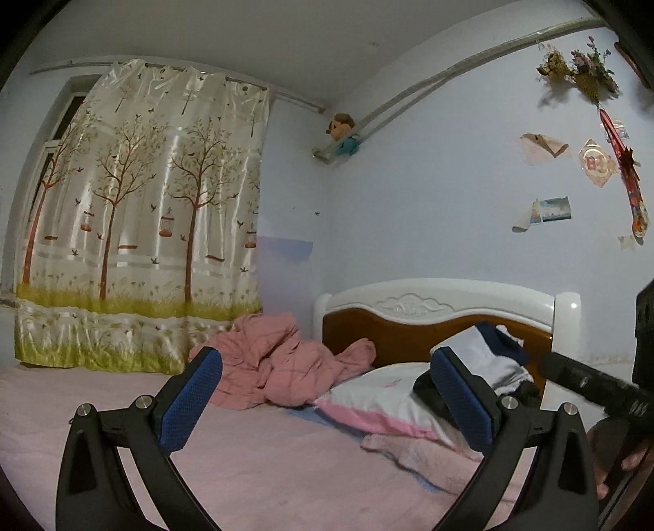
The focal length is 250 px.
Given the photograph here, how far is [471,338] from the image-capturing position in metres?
0.540

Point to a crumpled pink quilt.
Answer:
(281,368)

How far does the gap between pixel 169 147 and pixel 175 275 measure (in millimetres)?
721

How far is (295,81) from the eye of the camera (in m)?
1.526

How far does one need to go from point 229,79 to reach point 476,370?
2.125 meters

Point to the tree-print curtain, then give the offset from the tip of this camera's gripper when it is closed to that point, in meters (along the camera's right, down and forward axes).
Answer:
(142,213), offset (-0.959, -0.362, 0.897)

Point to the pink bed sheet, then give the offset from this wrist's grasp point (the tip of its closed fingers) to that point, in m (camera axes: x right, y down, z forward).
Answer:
[245,449], offset (-0.255, 0.513, 0.489)

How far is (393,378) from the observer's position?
768 millimetres

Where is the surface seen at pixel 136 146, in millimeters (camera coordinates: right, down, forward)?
(-1135, -769, 1028)

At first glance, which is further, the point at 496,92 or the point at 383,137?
the point at 383,137

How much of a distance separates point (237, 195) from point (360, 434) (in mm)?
1380

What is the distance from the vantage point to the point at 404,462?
508mm

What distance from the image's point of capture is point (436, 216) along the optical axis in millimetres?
1081

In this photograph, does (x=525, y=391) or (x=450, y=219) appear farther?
(x=450, y=219)

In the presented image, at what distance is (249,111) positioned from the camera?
4.700 feet

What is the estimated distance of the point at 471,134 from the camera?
0.907m

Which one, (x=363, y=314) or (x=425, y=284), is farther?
(x=363, y=314)

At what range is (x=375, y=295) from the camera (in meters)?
1.302

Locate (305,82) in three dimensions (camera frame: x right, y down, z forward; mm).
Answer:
(-166, -1512, 1534)

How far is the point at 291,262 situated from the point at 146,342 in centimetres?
101.8
